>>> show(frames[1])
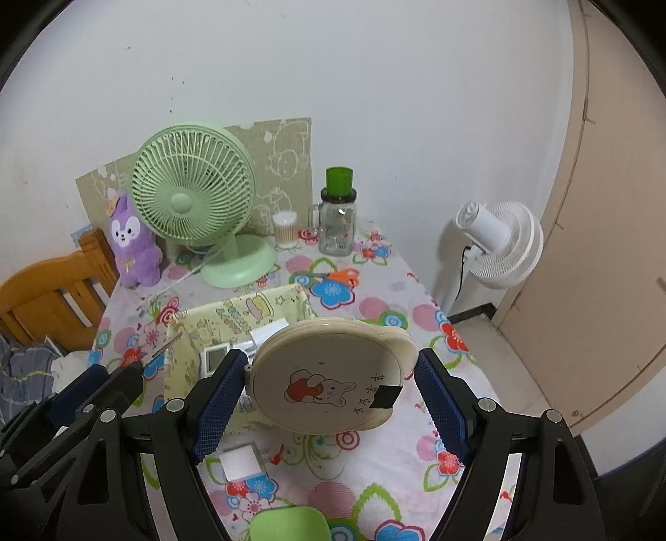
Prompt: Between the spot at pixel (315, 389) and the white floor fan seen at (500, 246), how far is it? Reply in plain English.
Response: Around 73 centimeters, point to point.

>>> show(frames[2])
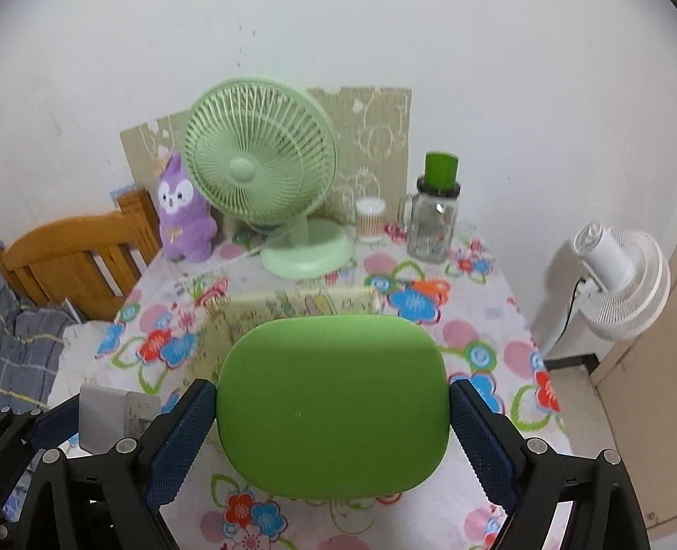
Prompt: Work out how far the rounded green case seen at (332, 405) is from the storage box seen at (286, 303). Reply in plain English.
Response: ~24 centimeters

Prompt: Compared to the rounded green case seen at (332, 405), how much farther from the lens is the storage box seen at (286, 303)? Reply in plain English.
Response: 23 centimeters farther.

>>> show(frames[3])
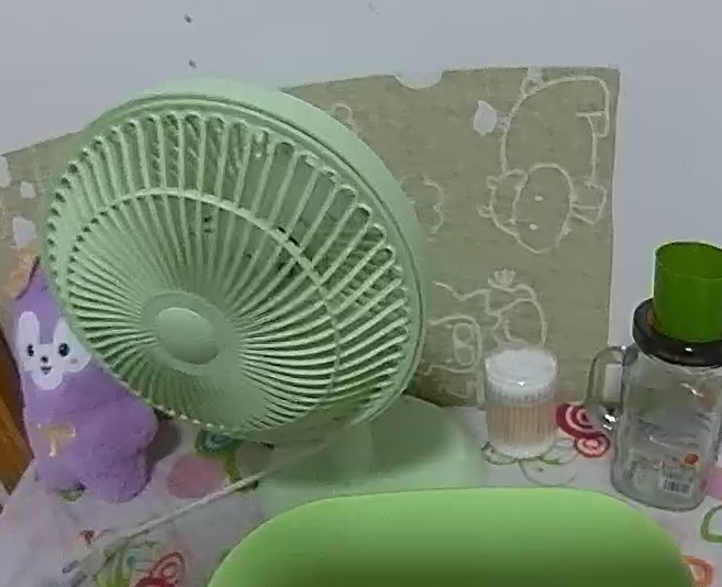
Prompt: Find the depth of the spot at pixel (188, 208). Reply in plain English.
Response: It's about 29 centimeters away.

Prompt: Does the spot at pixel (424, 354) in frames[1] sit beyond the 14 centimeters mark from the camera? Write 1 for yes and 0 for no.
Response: 0

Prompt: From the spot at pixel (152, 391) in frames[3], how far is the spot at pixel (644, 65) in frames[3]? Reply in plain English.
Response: Best guess: 39 centimeters.

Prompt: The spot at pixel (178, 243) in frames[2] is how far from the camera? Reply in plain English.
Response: 53 centimeters or so.

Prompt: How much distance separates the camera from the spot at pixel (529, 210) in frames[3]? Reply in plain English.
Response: The depth is 50 centimeters.

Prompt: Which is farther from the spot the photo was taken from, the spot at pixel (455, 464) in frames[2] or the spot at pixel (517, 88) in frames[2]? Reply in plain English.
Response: The spot at pixel (517, 88) in frames[2] sits farther back.

